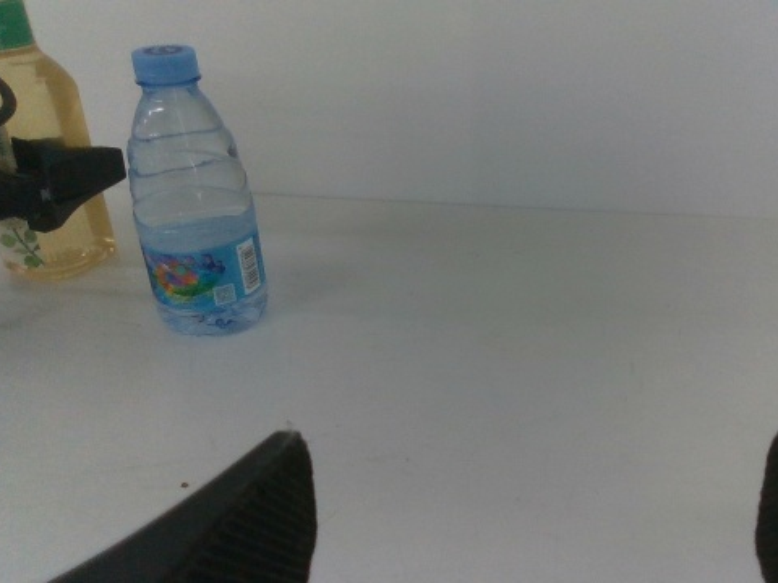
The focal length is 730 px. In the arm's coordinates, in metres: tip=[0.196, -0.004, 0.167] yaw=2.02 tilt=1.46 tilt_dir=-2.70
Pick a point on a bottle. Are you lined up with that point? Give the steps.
Bottle: at (187, 177)
Where the gripper would land if lowered straight down: below the picture
Offset right in the picture ≈ -0.174 m
Offset up in the picture ≈ 0.290 m
Picture right, in the arm's axes = (cos(yaw), sin(yaw)) = (cos(2.02), sin(2.02)) = (-0.434, 0.901)
Picture up, in the arm's axes = (-sin(yaw), cos(yaw)) = (-0.901, -0.434)
Move = offset right * picture right + offset up * picture up = -0.174 * (-0.434, 0.901) + 0.290 * (-0.901, -0.434) = (-0.186, -0.283) m
Goal = tip + move = (0.196, -0.004) + (-0.186, -0.283) = (0.010, -0.287) m
Length of the move = sqrt((-0.186)^2 + (-0.283)^2) = 0.339 m
Lined up (within 0.02 m)? 0.339 >= 0.02, so no
